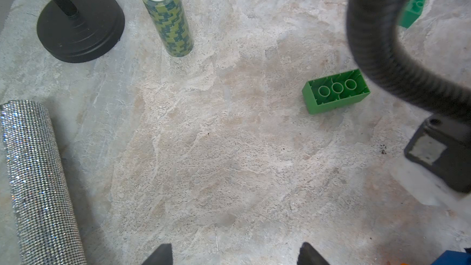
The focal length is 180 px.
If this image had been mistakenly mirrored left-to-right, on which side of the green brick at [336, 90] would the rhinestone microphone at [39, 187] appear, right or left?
right
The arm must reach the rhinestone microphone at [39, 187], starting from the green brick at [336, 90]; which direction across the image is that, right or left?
left
